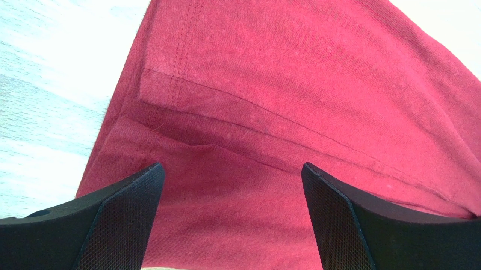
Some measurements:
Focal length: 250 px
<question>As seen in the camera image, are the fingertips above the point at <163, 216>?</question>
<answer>yes</answer>
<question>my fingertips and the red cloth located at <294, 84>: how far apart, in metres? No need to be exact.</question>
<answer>approx. 0.09 metres</answer>
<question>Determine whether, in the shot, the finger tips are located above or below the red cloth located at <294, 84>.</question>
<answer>below</answer>
